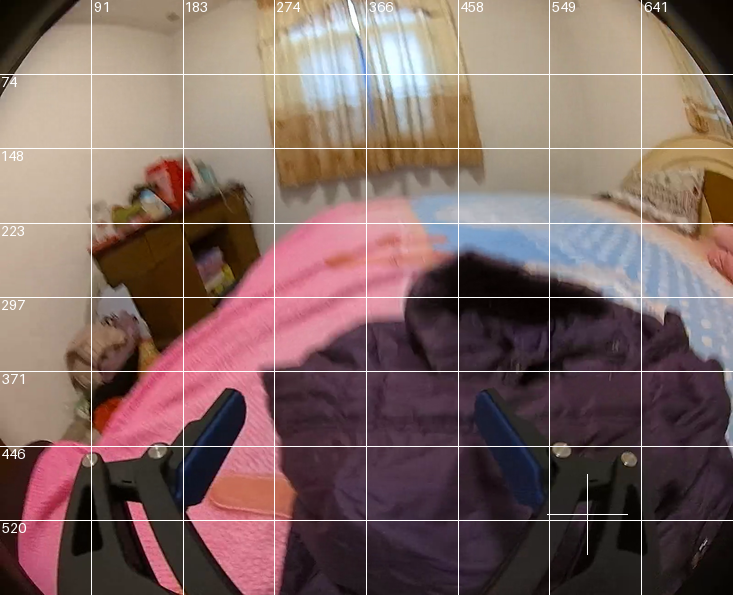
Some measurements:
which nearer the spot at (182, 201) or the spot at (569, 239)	The spot at (569, 239).
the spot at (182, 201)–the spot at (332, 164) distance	1.07 m.
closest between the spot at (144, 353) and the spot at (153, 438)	The spot at (153, 438).
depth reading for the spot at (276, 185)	1.88 m.
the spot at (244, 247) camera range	1.88 m.
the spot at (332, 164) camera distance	1.75 m.
